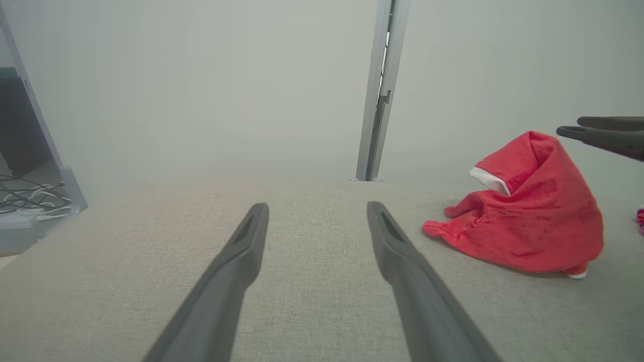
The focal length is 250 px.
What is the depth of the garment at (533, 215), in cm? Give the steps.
Physical size ≈ 13.4 cm
Edge pixels: (493, 263), (576, 167)
Apparent size = √((576 − 493)² + (263 − 167)²) = 127 px
Distance from the camera = focal length × physical size / apparent size = 250 × 13.4 / 127 = 26.4 cm
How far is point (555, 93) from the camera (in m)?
0.634
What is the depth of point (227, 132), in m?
0.717
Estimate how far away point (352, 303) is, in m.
0.227
